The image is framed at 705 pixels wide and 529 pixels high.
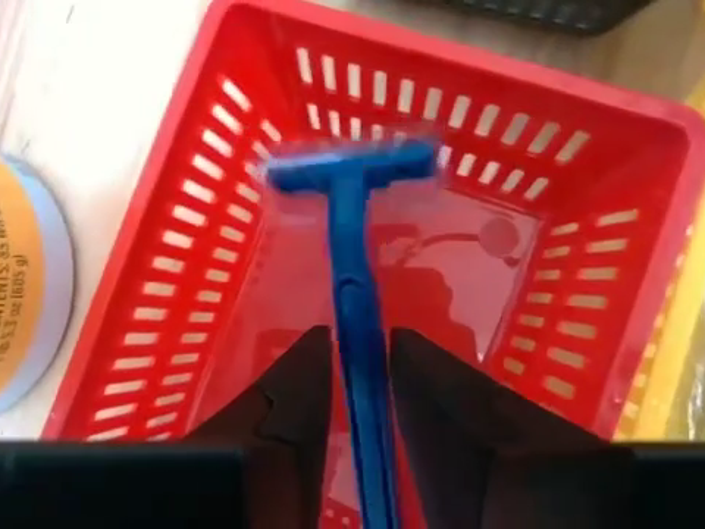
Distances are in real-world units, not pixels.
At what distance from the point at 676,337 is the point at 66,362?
0.18 metres

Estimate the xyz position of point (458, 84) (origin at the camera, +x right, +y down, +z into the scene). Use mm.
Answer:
(24, -41, 110)

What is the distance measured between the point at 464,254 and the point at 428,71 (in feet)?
0.21

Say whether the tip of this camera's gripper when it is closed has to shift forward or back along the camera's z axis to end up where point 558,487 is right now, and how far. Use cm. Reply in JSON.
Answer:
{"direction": "back", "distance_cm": 6.5}

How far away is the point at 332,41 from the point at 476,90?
35mm

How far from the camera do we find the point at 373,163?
123mm

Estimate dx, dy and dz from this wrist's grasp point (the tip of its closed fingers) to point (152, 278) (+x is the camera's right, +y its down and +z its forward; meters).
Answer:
(-0.054, -0.017, 0.009)

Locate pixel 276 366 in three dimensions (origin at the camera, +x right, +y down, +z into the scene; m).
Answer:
(-0.014, 0.018, 0.084)

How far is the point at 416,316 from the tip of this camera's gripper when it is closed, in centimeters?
4.9

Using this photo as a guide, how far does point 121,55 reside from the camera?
0.574 ft

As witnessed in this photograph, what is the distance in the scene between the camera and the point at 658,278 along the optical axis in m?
0.10

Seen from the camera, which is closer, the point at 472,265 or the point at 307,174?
the point at 307,174

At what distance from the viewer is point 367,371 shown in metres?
0.10

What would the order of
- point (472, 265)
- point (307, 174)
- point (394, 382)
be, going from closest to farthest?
point (394, 382) → point (307, 174) → point (472, 265)

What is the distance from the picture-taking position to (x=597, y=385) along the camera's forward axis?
102mm

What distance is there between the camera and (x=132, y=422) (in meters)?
0.13

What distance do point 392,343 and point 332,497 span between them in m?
0.07

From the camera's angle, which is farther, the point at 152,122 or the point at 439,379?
the point at 152,122

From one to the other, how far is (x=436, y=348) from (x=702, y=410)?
0.10 metres

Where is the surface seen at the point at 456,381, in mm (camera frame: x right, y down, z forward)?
(16, 19, 77)

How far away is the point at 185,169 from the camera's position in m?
0.12

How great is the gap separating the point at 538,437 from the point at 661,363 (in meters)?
0.05

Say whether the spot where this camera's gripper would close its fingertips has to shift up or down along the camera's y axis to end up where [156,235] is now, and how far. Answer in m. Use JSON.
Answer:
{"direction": "up", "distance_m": 0.027}

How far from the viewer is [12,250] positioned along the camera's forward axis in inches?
5.45

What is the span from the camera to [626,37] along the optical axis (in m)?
0.16

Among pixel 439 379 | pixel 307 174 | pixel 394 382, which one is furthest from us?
pixel 307 174

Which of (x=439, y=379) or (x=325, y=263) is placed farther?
(x=325, y=263)
